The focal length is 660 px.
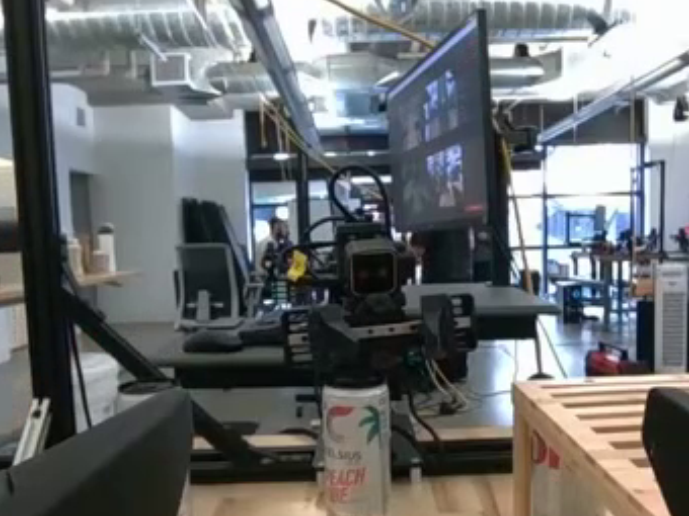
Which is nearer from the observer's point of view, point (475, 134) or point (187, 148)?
point (475, 134)

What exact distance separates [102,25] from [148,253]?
1.704 m

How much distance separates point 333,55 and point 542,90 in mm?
1650

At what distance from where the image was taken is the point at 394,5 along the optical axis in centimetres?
412.1

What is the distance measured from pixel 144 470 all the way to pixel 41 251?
705 mm

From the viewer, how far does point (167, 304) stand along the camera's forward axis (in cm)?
520.0

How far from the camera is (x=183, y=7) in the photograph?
4328mm

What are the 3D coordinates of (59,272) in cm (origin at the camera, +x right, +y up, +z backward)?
(-31.8, -1.7, -73.9)

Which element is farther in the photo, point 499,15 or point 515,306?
point 499,15

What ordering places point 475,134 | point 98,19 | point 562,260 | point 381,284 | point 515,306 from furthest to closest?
point 562,260, point 98,19, point 515,306, point 475,134, point 381,284

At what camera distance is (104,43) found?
4650 mm

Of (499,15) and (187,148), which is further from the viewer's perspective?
(187,148)

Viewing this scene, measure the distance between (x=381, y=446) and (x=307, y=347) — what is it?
0.380 feet

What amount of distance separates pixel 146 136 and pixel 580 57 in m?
3.439

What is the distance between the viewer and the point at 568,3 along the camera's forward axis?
165.48 inches

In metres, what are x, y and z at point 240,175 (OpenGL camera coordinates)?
(-0.823, 0.650, -5.269)

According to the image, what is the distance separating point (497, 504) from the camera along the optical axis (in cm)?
62.7

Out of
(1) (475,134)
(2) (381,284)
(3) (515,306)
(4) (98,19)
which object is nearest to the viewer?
(2) (381,284)

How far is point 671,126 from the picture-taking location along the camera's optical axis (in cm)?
504.2

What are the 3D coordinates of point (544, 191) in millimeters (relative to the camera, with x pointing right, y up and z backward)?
(1533, 505, -4998)

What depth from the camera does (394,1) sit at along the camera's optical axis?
407.0 cm

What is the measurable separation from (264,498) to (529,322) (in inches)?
29.65

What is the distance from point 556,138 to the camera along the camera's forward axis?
507.8 cm
